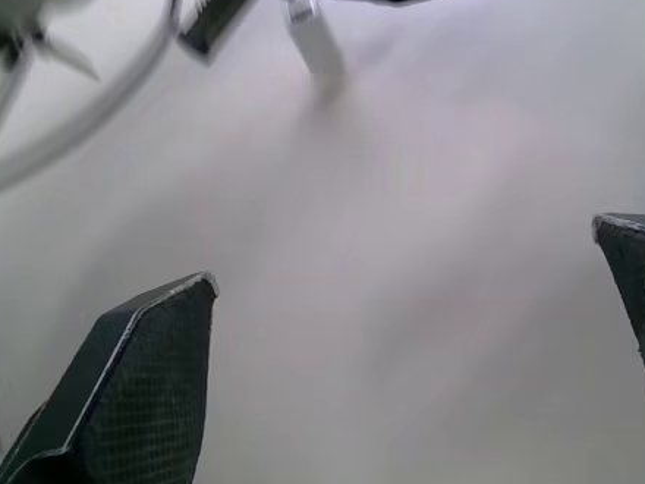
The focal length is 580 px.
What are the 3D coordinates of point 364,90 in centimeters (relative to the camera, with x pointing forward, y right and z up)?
(30.7, 2.2, 8.1)

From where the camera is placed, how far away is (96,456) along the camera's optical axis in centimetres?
6.4

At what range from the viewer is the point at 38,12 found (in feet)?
0.814

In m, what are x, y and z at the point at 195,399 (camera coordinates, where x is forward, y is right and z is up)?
(0.090, -0.019, -0.024)

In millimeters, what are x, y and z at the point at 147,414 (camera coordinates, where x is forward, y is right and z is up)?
(74, -22, -22)

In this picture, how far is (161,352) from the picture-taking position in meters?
0.081

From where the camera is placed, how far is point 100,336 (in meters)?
0.077

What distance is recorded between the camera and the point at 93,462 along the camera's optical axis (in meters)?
0.063

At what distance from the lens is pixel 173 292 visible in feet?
0.295

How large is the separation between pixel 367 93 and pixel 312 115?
3.2cm

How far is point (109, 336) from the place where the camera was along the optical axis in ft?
0.250

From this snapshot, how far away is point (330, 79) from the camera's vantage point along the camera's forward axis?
320mm

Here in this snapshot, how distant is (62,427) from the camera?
6.3cm

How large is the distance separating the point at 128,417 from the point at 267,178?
0.244 meters
